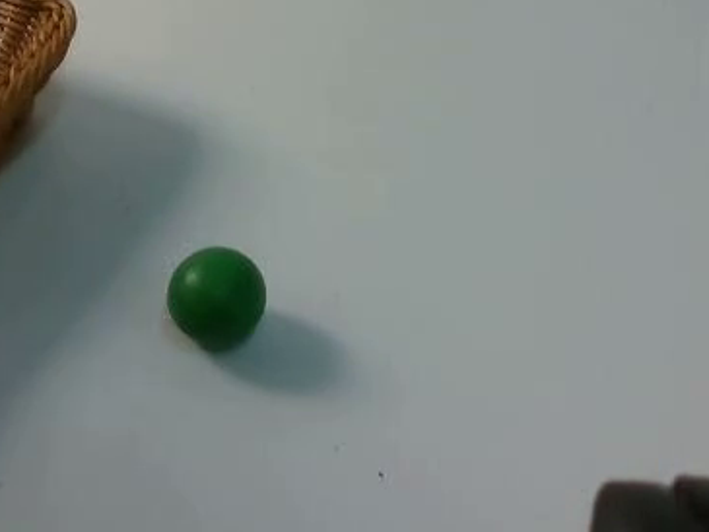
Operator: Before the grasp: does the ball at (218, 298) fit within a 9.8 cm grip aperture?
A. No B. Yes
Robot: B
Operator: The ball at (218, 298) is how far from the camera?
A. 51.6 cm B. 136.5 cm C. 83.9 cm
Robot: A
